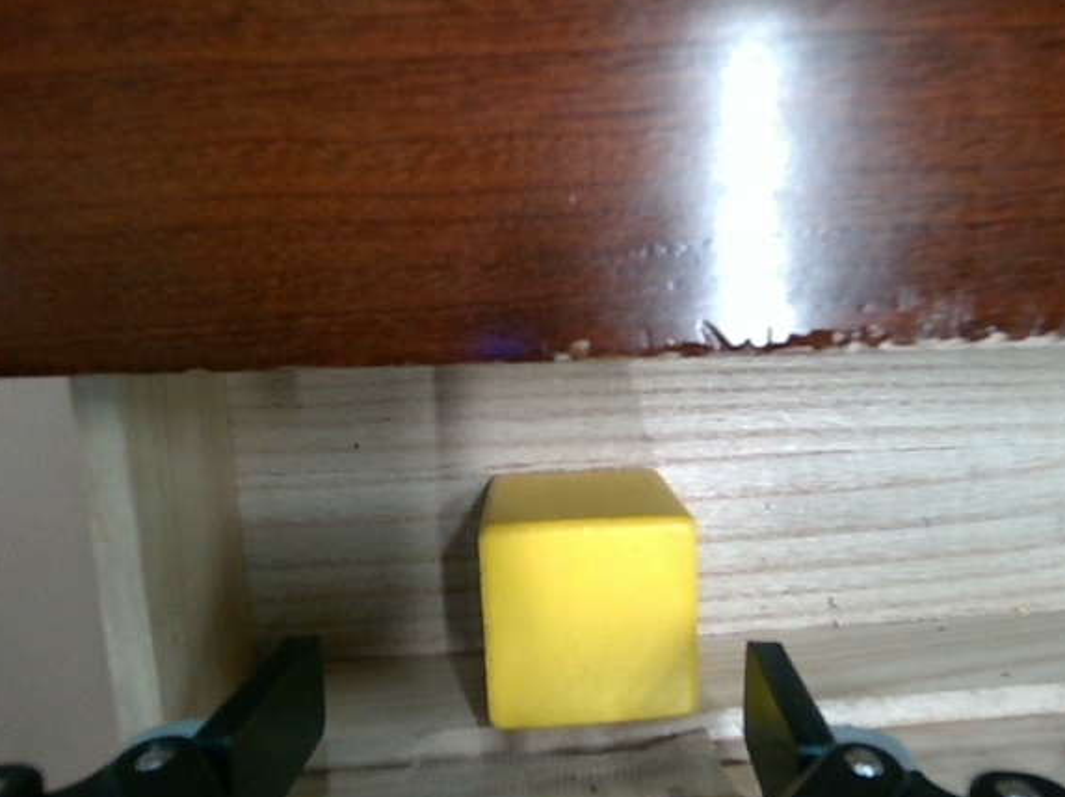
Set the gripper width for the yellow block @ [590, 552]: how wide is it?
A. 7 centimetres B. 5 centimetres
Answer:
B
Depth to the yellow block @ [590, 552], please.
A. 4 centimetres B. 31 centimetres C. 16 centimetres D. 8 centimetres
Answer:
C
